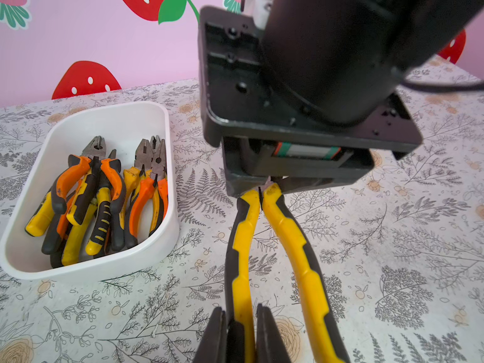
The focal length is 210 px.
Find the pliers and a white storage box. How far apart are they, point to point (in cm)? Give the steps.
Pliers: pixel (229, 354), depth ≈ 6.7 cm
White storage box: pixel (125, 123), depth ≈ 34.0 cm
Difference in the image plane ≈ 24.8 cm
Depth difference = 34.0 - 6.7 = 27.3 cm
Straight-line distance = √(difference in the image plane² + depth difference²) = √(24.8² + 27.3²) = 36.9 cm
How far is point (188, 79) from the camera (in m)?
0.50
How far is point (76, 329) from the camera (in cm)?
21.5
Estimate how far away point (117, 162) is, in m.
0.28
